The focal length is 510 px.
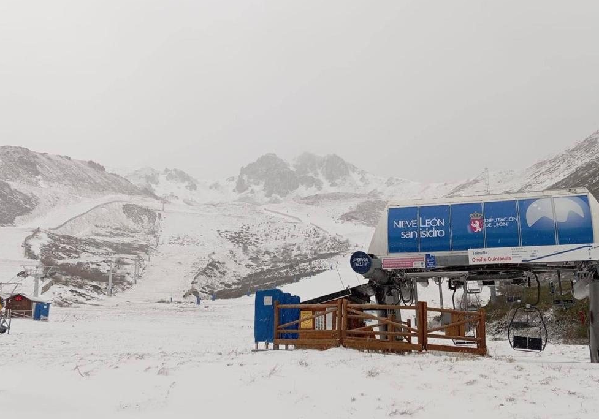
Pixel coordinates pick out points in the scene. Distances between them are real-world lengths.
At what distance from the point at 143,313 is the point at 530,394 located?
41.8m

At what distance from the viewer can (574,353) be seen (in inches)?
823

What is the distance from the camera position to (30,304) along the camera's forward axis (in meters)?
41.6

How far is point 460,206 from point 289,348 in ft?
26.4

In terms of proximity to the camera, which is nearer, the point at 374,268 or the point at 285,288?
the point at 374,268

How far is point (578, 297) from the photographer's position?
19606 mm

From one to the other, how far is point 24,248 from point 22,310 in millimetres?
34923

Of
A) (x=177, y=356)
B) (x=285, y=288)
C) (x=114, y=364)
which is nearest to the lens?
(x=114, y=364)

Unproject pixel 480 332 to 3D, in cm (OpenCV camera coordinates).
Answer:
(536, 365, 1528)

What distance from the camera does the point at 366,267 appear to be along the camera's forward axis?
18.9 m

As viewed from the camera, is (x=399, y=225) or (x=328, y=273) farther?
(x=328, y=273)

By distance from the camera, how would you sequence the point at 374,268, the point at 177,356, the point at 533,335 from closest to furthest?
1. the point at 177,356
2. the point at 374,268
3. the point at 533,335

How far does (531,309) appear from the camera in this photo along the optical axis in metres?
18.6

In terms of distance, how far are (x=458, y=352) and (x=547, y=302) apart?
1950 cm

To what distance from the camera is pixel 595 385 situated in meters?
11.0

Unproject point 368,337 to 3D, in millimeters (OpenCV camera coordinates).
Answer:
(2161, 4040, 16236)

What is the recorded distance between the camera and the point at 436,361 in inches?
515

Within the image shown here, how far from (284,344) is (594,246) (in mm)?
10688

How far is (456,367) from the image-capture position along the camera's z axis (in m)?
12.3

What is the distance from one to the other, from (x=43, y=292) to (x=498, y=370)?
52712mm

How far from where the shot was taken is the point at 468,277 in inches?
775

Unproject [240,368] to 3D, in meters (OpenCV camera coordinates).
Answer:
(-1.43, 3.87, 12.52)
